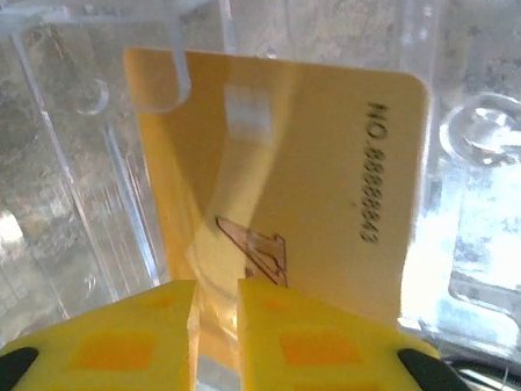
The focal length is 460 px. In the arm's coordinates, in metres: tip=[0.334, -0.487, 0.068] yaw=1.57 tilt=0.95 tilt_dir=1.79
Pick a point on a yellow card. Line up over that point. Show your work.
Yellow card: pixel (298, 192)
Spot straight below the gripper: (78, 239)
Offset right in the picture ≈ 0.000 m
Offset up in the picture ≈ 0.029 m
Picture right, in the arm's axes = (cos(yaw), sin(yaw)) = (cos(1.57), sin(1.57)) = (0.001, 1.000)
Picture up, in the arm's axes = (-sin(yaw), cos(yaw)) = (-1.000, 0.001)
Move = offset right × picture right + offset up × picture up = 0.000 × (0.001, 1.000) + 0.029 × (-1.000, 0.001) = (-0.029, 0.000) m
New position = tip + move = (0.334, -0.487) + (-0.029, 0.000) = (0.305, -0.487) m
Length of the move = √((-0.029)² + 0.000²) = 0.029 m
Lined up already (within 0.02 m)? 0.029 ≥ 0.02, so no
